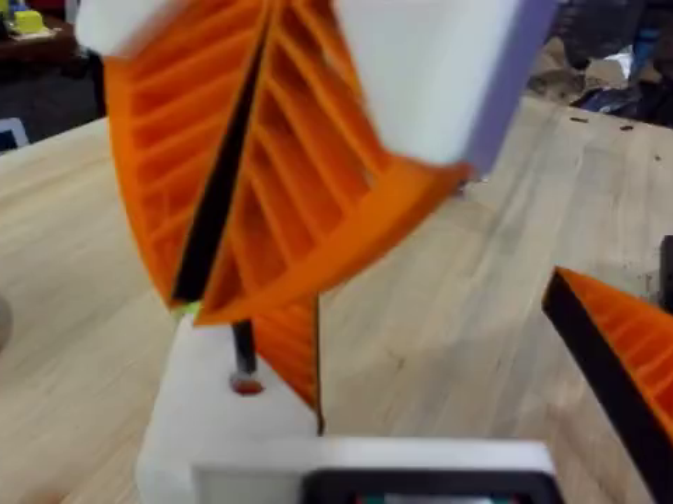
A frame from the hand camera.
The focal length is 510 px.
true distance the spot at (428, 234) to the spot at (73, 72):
3837 mm
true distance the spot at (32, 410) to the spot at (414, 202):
326 mm
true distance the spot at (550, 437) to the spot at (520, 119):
619 mm
